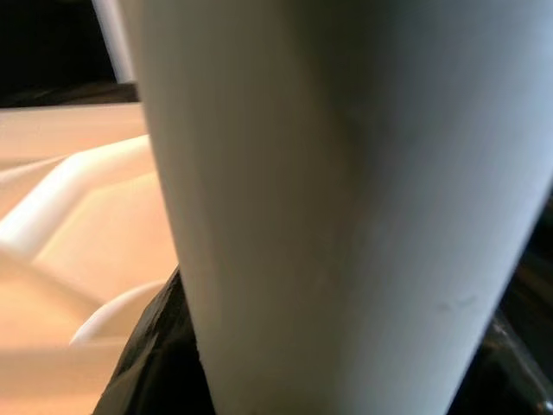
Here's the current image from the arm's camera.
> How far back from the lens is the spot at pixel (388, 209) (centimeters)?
5.0 centimeters.
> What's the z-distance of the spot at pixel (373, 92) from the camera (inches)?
1.7 inches.
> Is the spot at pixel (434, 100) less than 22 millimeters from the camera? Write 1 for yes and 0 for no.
0
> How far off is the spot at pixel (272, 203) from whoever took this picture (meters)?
0.052 meters.
